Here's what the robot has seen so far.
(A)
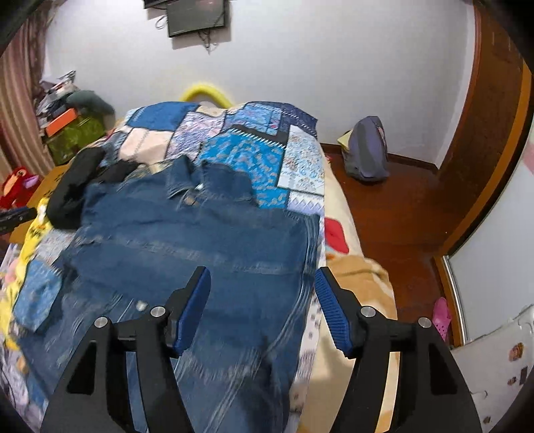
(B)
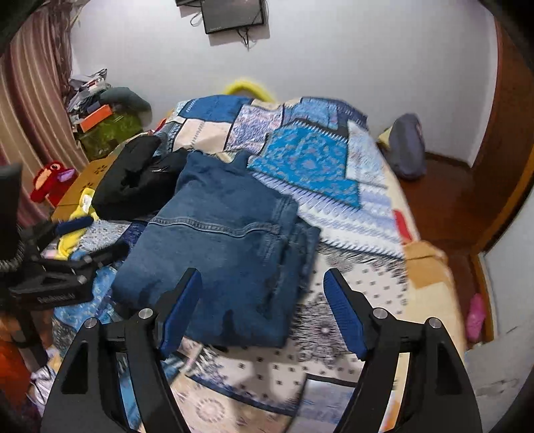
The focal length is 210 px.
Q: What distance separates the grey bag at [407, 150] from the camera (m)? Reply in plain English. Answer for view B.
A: The depth of the grey bag at [407, 150] is 1.052 meters.
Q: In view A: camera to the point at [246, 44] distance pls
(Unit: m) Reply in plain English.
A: The point at [246, 44] appears at a camera distance of 0.946 meters.
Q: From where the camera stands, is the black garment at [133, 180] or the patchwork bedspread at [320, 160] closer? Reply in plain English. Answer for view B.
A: For the black garment at [133, 180] versus the patchwork bedspread at [320, 160], closer to the camera is the black garment.
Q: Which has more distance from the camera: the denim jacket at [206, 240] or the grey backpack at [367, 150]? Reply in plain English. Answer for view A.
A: Of the pair the grey backpack at [367, 150] and the denim jacket at [206, 240], the one farther out is the grey backpack.
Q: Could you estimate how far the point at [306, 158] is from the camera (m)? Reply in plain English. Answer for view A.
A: Seen from the camera, the point at [306, 158] lies at a depth of 0.541 meters.
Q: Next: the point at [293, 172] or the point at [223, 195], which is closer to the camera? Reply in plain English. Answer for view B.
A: Comparing the point at [293, 172] with the point at [223, 195], the nearer to the camera is the point at [223, 195].
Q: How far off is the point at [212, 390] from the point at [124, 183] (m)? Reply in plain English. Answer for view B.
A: Between the point at [124, 183] and the point at [212, 390], the distance is 0.426 meters.
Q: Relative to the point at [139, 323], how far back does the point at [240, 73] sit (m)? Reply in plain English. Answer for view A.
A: The additional distance from the camera to the point at [240, 73], beyond the point at [139, 323], is 1.049 meters.
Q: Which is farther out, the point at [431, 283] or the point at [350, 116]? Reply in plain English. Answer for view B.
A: Of the two, the point at [431, 283] and the point at [350, 116], the farther is the point at [350, 116].
